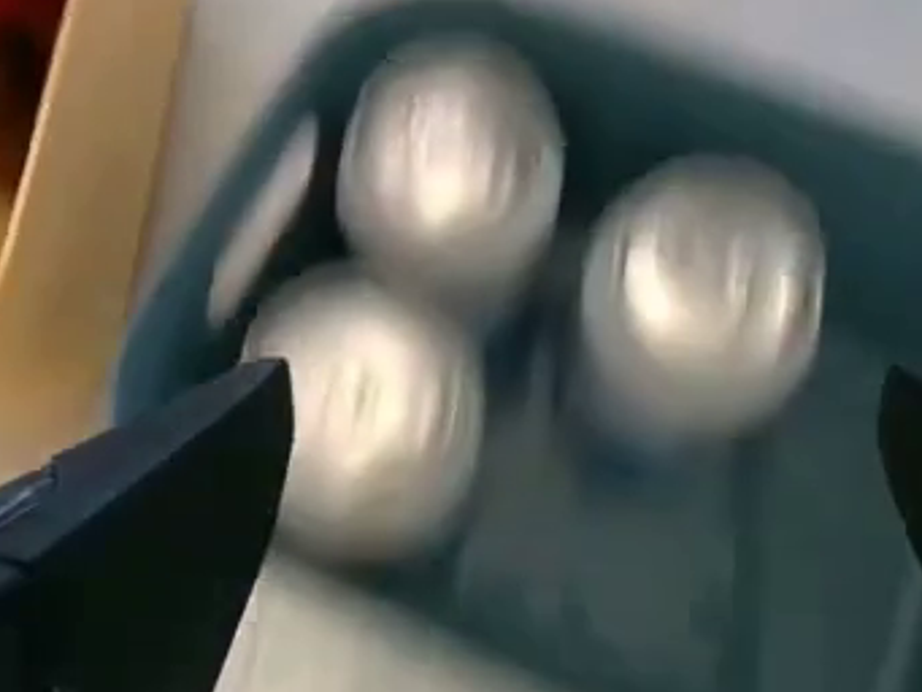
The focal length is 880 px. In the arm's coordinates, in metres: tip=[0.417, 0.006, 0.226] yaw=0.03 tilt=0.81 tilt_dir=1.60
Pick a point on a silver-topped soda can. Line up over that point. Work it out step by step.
Silver-topped soda can: at (379, 360)
Where the gripper would land: (509, 588)
Error right in the picture ≈ -0.035 m
Error up in the picture ≈ 0.039 m
Picture right, in the arm's axes = (cos(yaw), sin(yaw)) = (cos(0.03), sin(0.03)) = (1.000, 0.030)
Picture up, in the arm's axes = (-sin(yaw), cos(yaw)) = (-0.030, 1.000)
Move = error right * picture right + error up * picture up = -0.035 * (1.000, 0.030) + 0.039 * (-0.030, 1.000) = (-0.036, 0.038) m
New position = tip + move = (0.417, 0.006) + (-0.036, 0.038) = (0.381, 0.044) m
Distance to move = sqrt((-0.036)^2 + 0.038^2) = 0.052 m
Lined up before the move (within 0.02 m)? 0.052 >= 0.02, so no
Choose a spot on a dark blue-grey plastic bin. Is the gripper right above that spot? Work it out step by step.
Dark blue-grey plastic bin: at (704, 593)
Where the gripper would land: (509, 588)
Error right in the picture ≈ 0.070 m
Error up in the picture ≈ -0.002 m
Picture right, in the arm's axes = (cos(yaw), sin(yaw)) = (cos(0.03), sin(0.03)) = (1.000, 0.030)
Picture up, in the arm's axes = (-sin(yaw), cos(yaw)) = (-0.030, 1.000)
Move = error right * picture right + error up * picture up = 0.070 * (1.000, 0.030) + (-0.002) * (-0.030, 1.000) = (0.070, 0.000) m
New position = tip + move = (0.417, 0.006) + (0.070, 0.000) = (0.487, 0.006) m
Distance to move = sqrt(0.070^2 + 0.000^2) = 0.070 m
Lined up (within 0.02 m)? 0.070 >= 0.02, so no
